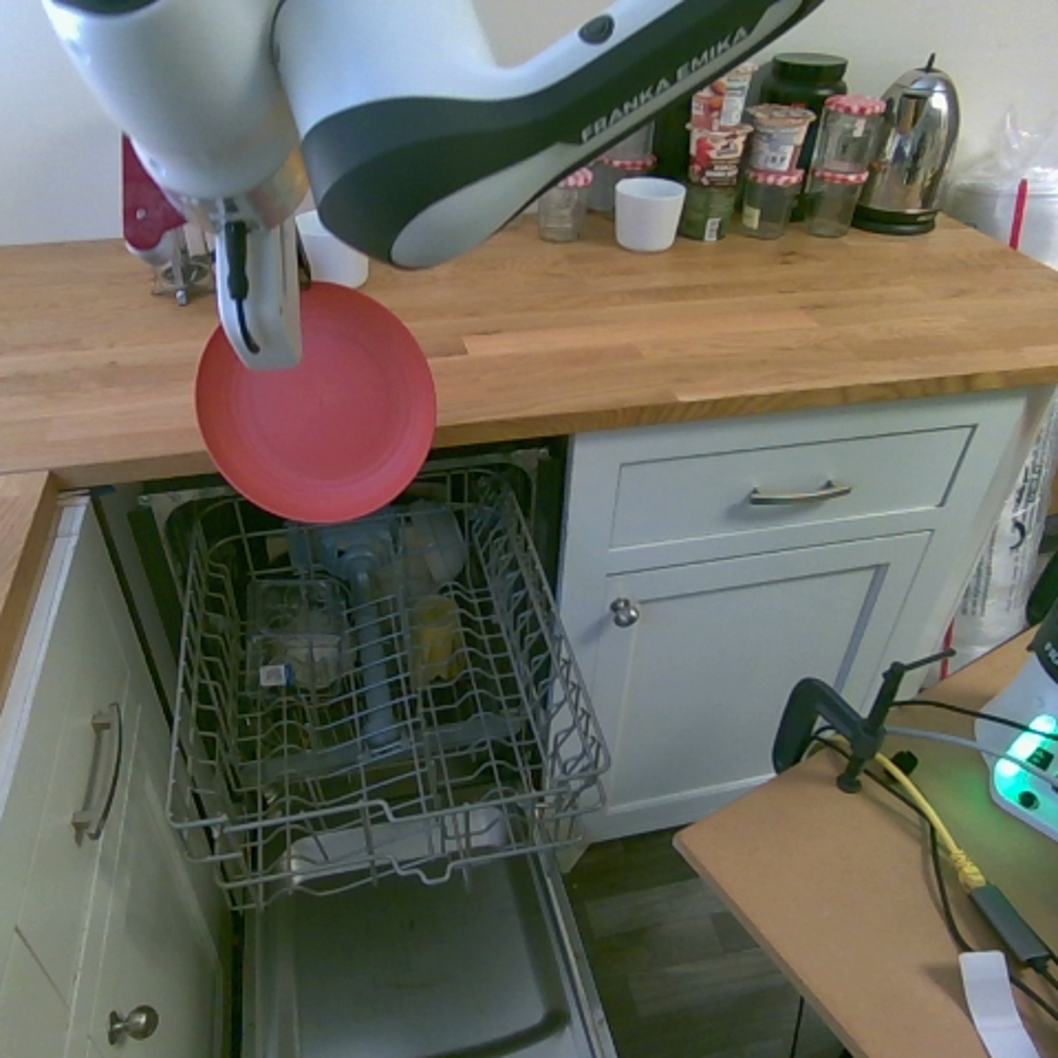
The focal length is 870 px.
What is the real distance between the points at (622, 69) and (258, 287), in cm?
24.1
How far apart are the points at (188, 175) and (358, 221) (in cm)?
11.9
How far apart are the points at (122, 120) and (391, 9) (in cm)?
13.3
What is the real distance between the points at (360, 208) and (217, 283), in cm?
16.3
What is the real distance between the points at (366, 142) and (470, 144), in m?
0.04
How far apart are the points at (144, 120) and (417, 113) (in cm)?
12.7
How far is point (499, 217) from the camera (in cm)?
40.0
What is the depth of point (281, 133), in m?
0.45
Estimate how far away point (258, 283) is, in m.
0.50
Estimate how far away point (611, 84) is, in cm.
36.1
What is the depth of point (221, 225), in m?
0.49
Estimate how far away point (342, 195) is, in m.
0.37
